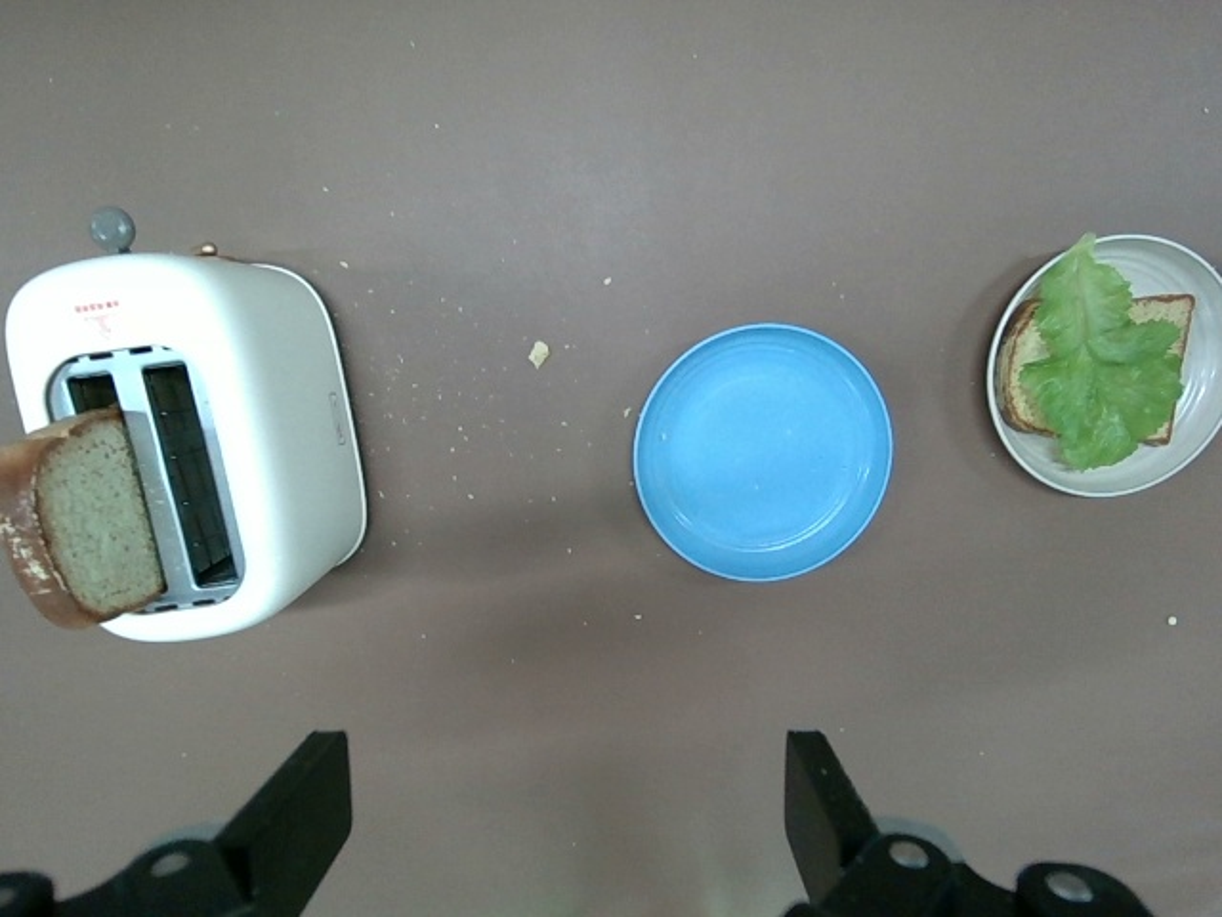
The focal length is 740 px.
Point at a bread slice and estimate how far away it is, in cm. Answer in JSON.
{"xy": [73, 514], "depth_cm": 36.6}
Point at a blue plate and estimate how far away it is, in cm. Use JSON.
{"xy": [760, 459], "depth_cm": 58.0}
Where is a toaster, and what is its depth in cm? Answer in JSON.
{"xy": [214, 352], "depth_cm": 40.2}
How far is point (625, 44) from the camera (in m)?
0.526
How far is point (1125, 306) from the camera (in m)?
0.523
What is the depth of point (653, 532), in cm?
59.4
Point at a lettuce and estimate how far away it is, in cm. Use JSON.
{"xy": [1104, 386], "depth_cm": 54.3}
